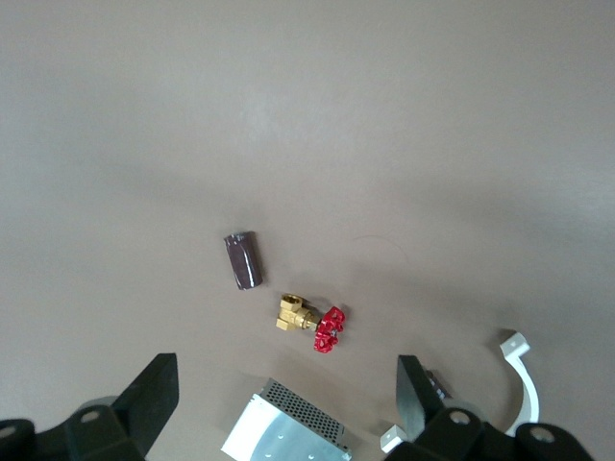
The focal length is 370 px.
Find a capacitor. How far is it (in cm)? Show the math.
Pixel: (243, 259)
Edges: (238, 232), (251, 287)
Span in pixels = √((251 − 238)² + (287 − 232)²) = 57 px
Actual span ≈ 6.3 cm
Distance from the camera = focal length × actual span / span in pixels = 370 × 6.3 / 57 = 40.9 cm
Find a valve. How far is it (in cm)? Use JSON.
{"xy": [311, 324], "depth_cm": 40.4}
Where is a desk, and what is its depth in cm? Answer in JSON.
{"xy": [307, 115], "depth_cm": 38.6}
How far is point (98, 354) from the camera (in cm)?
51.1
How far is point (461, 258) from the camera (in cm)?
38.1
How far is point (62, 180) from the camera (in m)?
0.468
